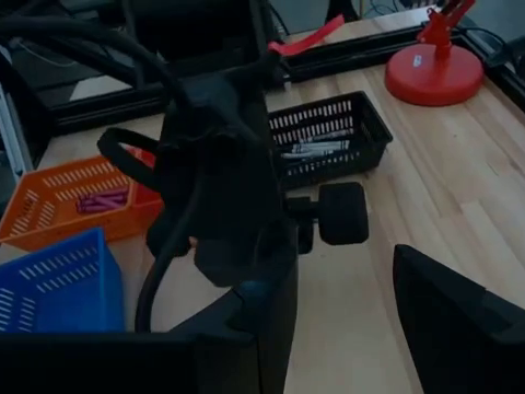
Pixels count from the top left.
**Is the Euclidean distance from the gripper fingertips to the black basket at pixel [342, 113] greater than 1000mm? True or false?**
False.

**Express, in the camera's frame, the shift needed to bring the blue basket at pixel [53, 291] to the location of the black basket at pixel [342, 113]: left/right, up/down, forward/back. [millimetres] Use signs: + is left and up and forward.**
-326, +219, +106

